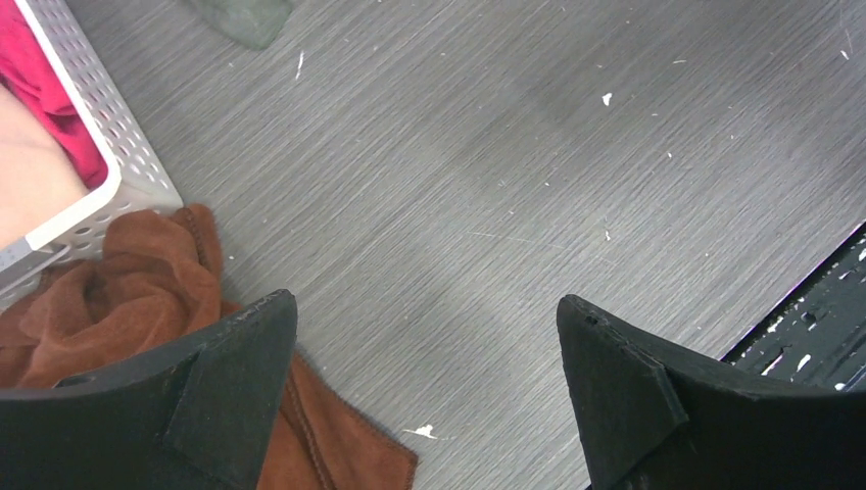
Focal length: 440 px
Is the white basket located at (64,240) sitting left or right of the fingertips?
Left
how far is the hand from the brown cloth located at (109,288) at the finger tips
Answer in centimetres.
25.5 cm
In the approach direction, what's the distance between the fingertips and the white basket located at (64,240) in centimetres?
9.3 cm
